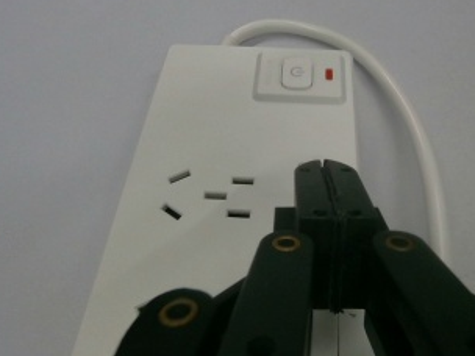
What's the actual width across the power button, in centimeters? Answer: 1.3 cm
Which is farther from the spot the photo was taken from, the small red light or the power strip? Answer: the small red light
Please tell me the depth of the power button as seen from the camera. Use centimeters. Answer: 14.4 cm
